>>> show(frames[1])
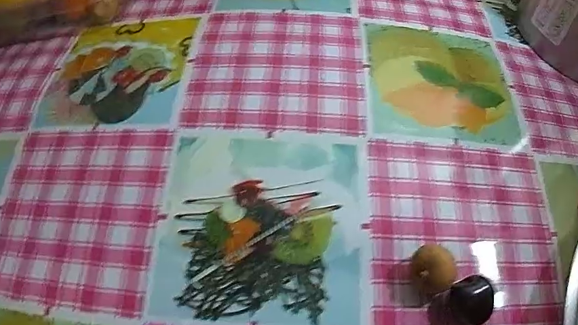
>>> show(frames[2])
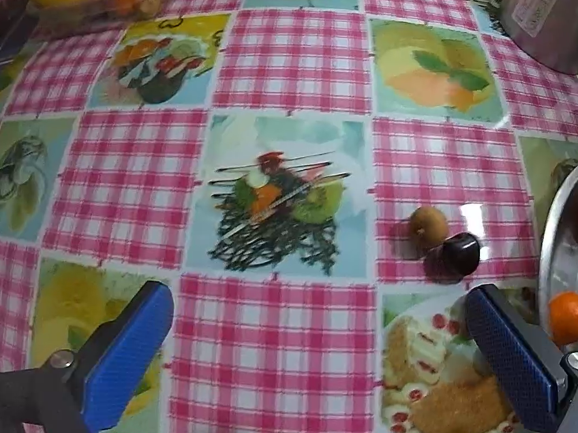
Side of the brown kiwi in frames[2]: right.
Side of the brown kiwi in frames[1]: right.
